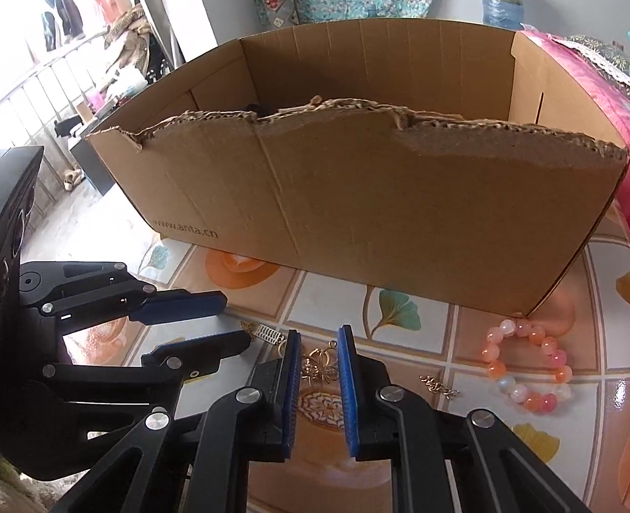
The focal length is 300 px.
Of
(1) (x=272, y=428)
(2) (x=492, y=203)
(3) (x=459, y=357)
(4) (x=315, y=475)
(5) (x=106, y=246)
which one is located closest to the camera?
(1) (x=272, y=428)

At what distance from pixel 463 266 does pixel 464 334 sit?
0.043m

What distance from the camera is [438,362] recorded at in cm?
13.7

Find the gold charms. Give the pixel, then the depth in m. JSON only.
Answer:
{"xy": [320, 365], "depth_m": 0.150}

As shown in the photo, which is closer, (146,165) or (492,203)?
(492,203)

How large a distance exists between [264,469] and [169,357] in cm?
7.2

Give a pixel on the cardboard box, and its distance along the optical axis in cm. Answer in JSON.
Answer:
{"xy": [359, 196], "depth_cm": 11.8}

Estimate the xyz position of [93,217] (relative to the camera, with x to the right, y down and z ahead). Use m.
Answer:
(-0.279, -0.051, 0.300)

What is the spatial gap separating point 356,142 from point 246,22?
6.620ft

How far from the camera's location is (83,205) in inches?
56.54

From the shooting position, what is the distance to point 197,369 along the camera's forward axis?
129 millimetres

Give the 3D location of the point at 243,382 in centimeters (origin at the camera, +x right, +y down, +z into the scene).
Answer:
(-3.9, 6.9, 15.1)

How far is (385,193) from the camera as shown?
0.112 m

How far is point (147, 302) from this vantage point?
14.3 centimetres

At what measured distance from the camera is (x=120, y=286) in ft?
0.467

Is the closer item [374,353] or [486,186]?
[486,186]

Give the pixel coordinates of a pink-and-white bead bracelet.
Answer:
(526, 367)

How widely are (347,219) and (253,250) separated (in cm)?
8.3

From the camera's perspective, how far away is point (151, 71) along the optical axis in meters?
1.500

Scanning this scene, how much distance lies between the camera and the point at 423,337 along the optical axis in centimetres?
14.8
